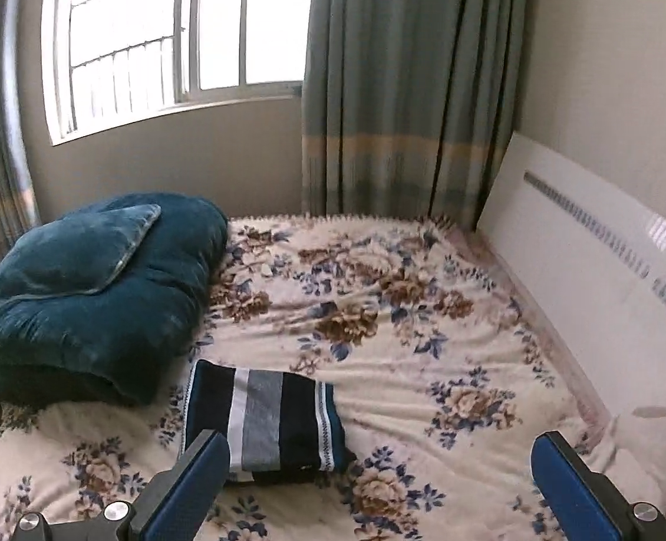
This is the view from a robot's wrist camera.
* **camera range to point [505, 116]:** 126.0cm
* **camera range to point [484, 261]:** 119.0cm
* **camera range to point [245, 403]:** 60.4cm
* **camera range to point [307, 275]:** 106.1cm
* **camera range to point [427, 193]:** 148.4cm
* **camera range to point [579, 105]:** 86.2cm
